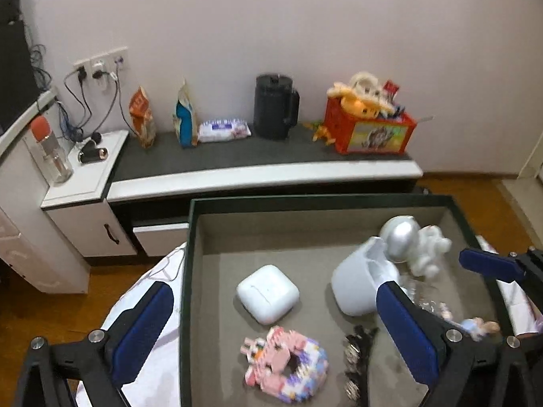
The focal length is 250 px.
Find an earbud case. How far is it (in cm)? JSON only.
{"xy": [267, 293], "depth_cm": 18.4}
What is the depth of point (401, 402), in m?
0.140
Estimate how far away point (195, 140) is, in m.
0.841
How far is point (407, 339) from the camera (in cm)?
7.3
